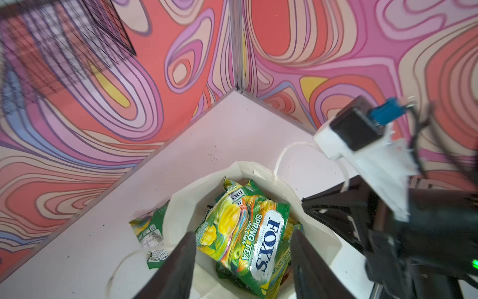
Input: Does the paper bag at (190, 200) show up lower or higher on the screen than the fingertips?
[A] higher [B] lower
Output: A
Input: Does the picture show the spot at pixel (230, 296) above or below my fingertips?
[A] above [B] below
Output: B
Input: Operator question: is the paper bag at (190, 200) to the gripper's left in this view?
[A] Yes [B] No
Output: A
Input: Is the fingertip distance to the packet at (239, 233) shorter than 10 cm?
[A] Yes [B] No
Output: B
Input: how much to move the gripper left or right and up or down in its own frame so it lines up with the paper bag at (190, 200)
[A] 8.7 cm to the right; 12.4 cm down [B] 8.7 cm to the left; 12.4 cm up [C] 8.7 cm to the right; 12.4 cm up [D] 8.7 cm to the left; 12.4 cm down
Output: D
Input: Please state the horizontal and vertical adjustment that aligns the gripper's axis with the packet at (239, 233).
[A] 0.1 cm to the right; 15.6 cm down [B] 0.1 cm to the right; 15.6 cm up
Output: A
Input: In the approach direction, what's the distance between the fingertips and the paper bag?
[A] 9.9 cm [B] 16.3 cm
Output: B
